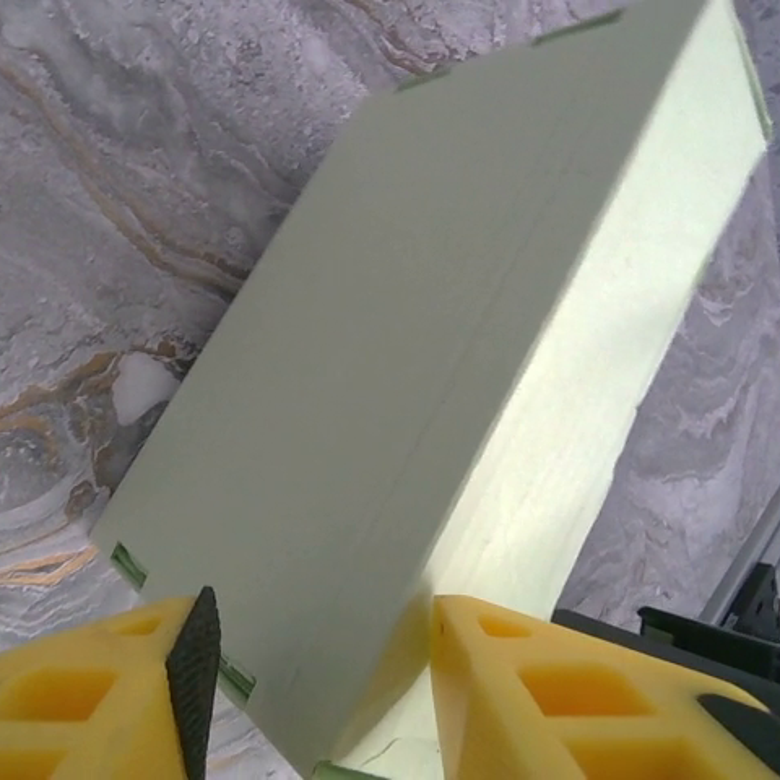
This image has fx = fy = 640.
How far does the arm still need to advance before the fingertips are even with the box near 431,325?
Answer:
4.0 centimeters.
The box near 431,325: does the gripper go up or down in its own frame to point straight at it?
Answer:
Up.
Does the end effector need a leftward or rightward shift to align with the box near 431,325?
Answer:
Right.
